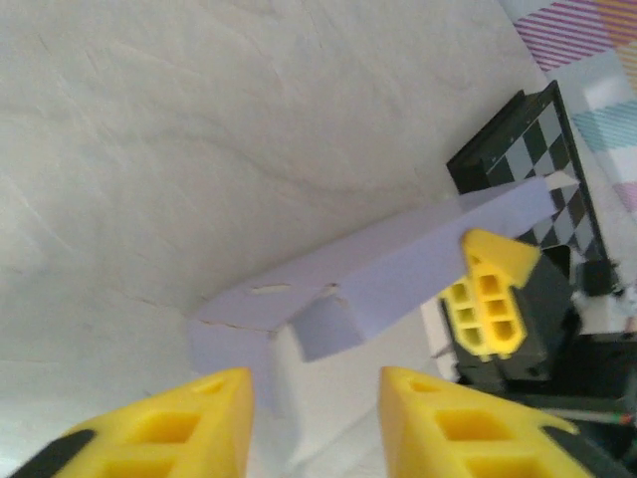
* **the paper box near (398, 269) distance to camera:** 18.4 centimetres
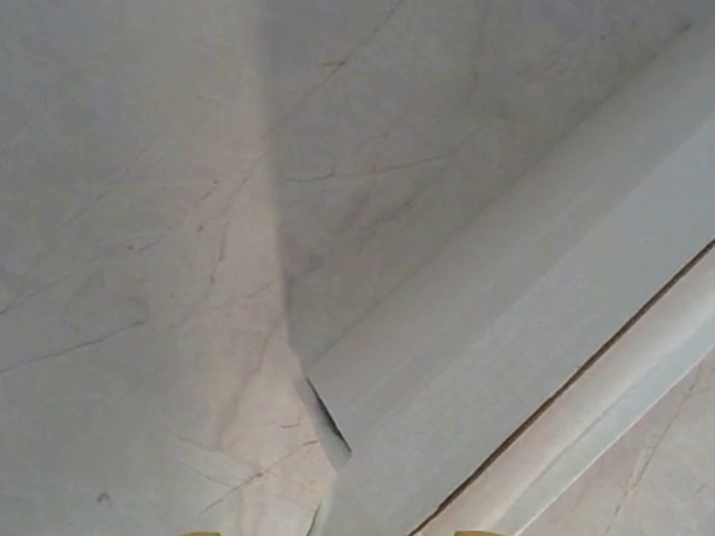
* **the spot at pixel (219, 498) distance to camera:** 23.6 centimetres
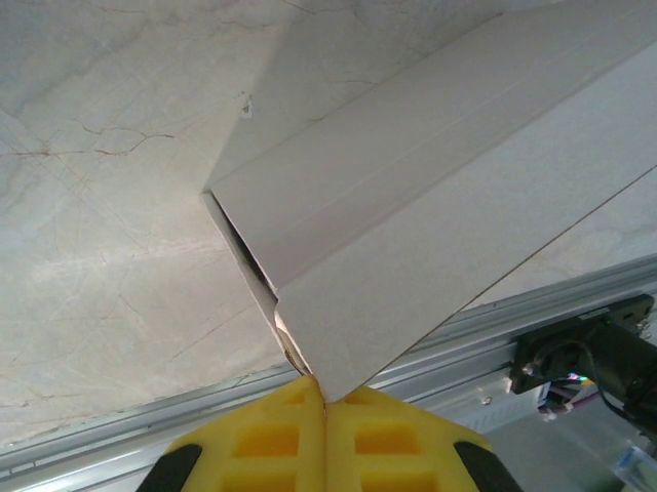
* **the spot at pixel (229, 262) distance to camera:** 22.4 centimetres
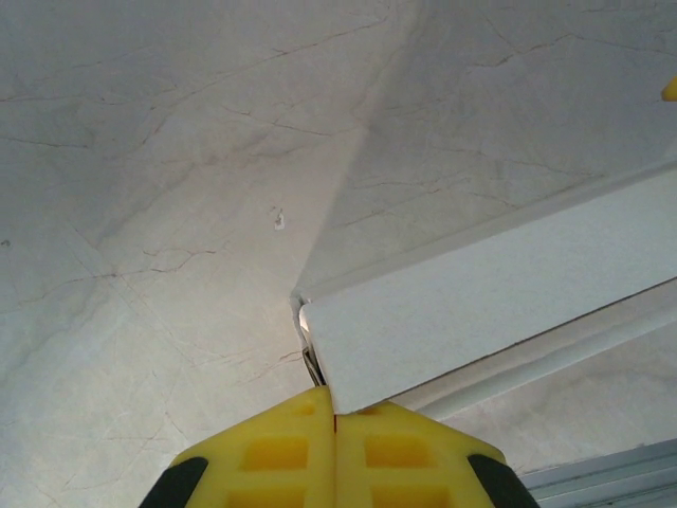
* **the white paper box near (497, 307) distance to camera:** 9.6 centimetres
